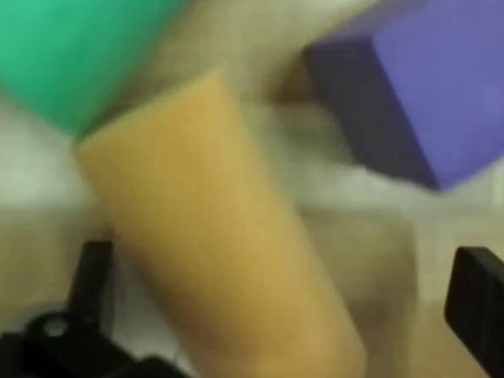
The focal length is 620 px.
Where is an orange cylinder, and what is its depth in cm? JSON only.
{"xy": [198, 209], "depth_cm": 12.0}
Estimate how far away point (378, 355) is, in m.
0.174
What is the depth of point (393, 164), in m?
0.139
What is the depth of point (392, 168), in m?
0.141
